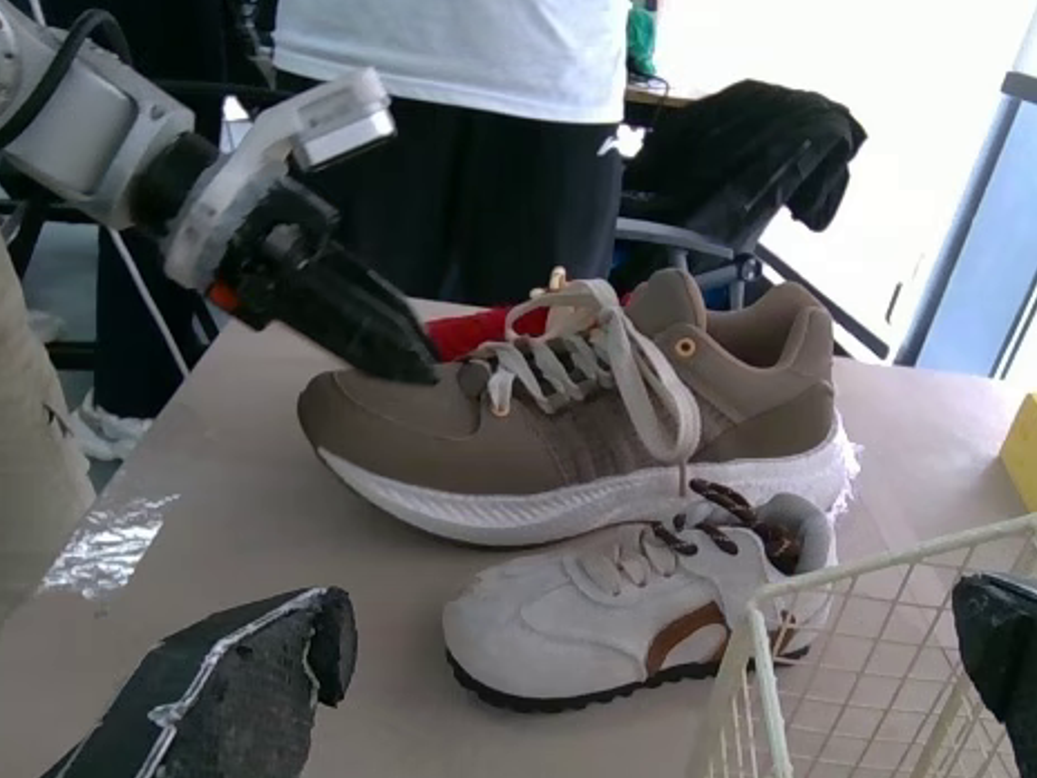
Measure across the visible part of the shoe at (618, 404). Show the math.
Actual span ≈ 25.4 cm
Edges: (310, 441), (830, 380)
Apparent span = √((830 − 310)² + (441 − 380)²) = 524 px
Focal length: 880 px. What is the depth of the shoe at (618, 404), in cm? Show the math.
Distance = focal length × actual span ÷ apparent span = 880 × 25.4 ÷ 524 = 42.7 cm
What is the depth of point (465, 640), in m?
0.336
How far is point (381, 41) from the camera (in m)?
0.834
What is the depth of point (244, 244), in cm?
37.3
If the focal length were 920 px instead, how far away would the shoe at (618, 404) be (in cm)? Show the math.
Distance = focal length × actual span ÷ apparent span = 920 × 25.4 ÷ 524 = 44.6 cm
